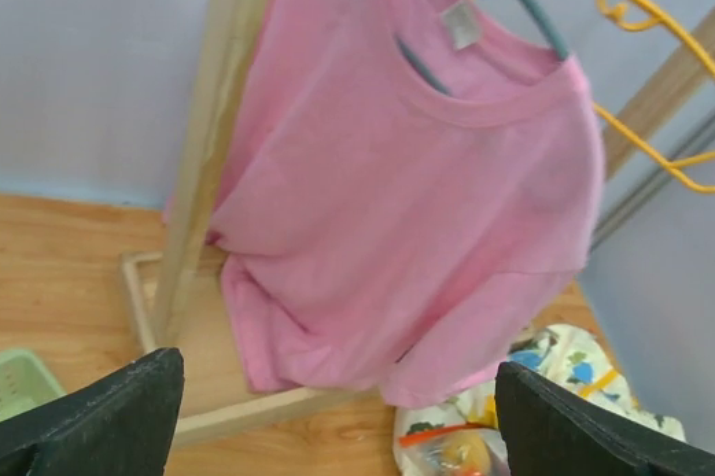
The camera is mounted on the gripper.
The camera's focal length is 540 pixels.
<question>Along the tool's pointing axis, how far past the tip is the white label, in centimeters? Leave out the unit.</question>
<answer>32.9</answer>
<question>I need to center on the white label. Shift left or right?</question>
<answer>right</answer>
